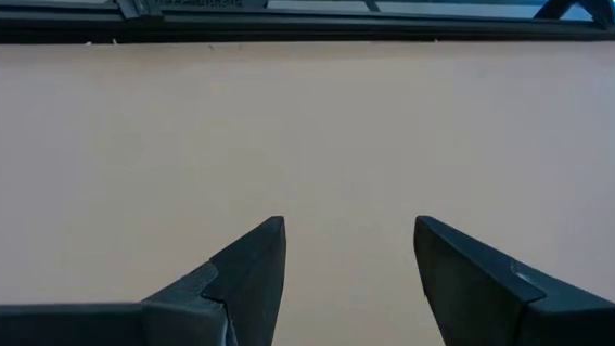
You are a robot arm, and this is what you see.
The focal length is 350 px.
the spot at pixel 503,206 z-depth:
10.3 inches.
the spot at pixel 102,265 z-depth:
7.3 inches.
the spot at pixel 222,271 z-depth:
2.8 inches.
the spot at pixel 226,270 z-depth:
2.8 inches.
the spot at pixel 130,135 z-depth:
8.8 inches.
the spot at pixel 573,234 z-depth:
10.3 inches.
